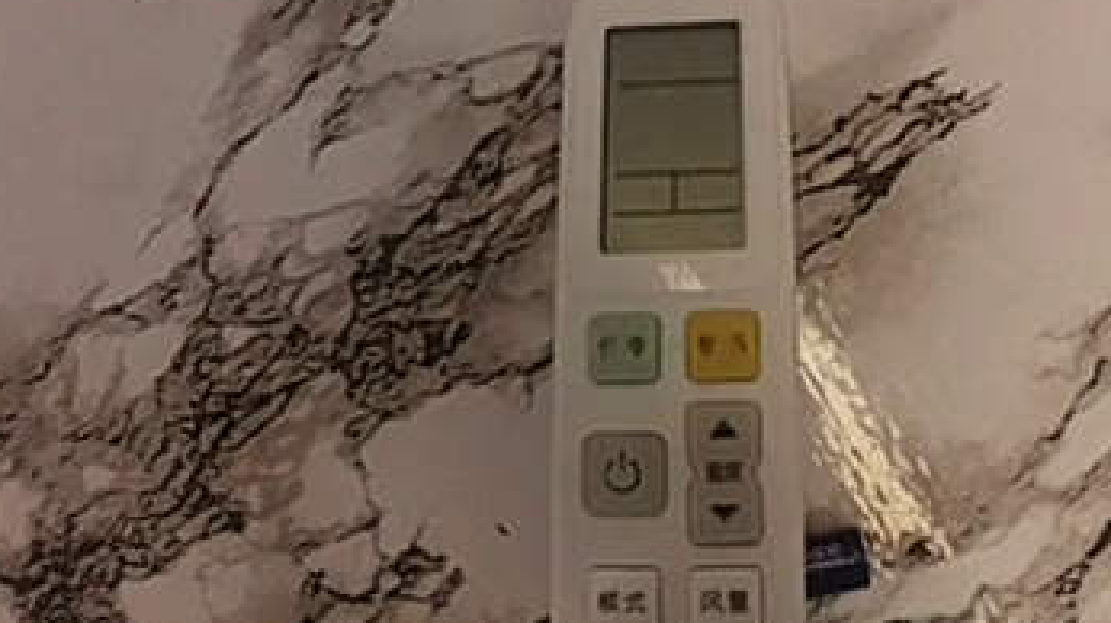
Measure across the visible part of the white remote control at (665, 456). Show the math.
Physical size ≈ 3.4 cm
Opposite edges: (557, 456), (801, 456)
Size in pixels = 801 − 557 = 244 px
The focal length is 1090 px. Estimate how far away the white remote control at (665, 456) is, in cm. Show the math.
Depth = focal length × physical size / size in pixels = 1090 × 3.4 / 244 = 15.2 cm
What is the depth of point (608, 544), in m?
0.14
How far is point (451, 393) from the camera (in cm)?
18.0
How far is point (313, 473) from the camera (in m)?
0.18
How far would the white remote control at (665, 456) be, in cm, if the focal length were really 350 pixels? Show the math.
Depth = focal length × physical size / size in pixels = 350 × 3.4 / 244 = 4.9 cm
